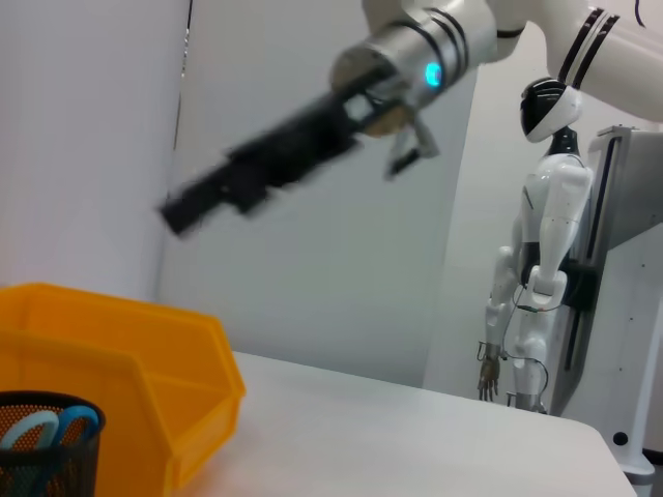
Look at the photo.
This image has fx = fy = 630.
Seen from the camera, which is farther off, the pen holder at (47,446) or the yellow bin at (125,362)?
yellow bin
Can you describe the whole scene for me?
A white robot arm with a dark, blurry gripper reaches in from the upper right over a white table. On the left of the table are a yellow-orange bin and a black cup with blue-handled items in it. A white humanoid robot stands in the background on the right, in front of pale walls or panels.
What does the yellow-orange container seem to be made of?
Plastic
Which sits closer to the camera, the spot at pixel (237,285) or the spot at pixel (585,415), in this frame?
spot at pixel (237,285)
Is the spot at pixel (305,425) or is the white humanoid at (549,260) the farther one from the camera?
white humanoid at (549,260)
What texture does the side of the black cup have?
A mesh of tiny holes
how far the white humanoid at (549,260) from the yellow bin at (125,362)
In m, please. Digits only.
1.61
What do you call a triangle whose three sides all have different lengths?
It is called a scalene triangle.
